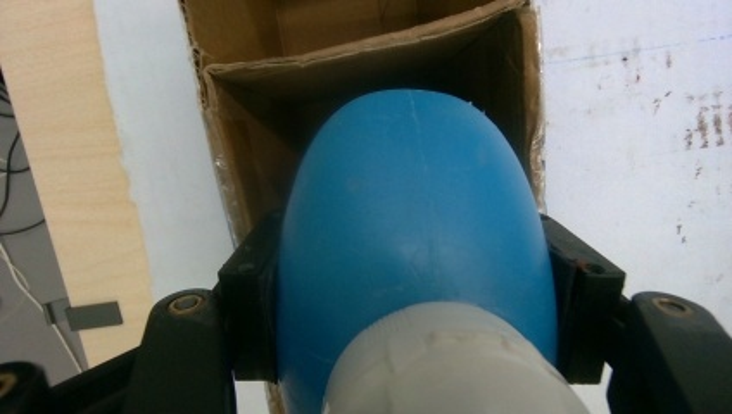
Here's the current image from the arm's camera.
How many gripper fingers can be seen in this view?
Two gripper fingers can be seen.

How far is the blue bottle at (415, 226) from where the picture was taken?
The z-distance from the camera to the blue bottle at (415, 226) is 2.8 in.

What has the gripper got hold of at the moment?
A blue, rounded object with a whitish end

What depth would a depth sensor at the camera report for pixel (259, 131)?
The distance between the lens and pixel (259, 131) is 6.2 in.

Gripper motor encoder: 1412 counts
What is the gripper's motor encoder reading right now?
1412 counts

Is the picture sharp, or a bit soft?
A bit soft and grainy

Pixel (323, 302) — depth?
The z-distance from the camera to pixel (323, 302) is 2.8 in.

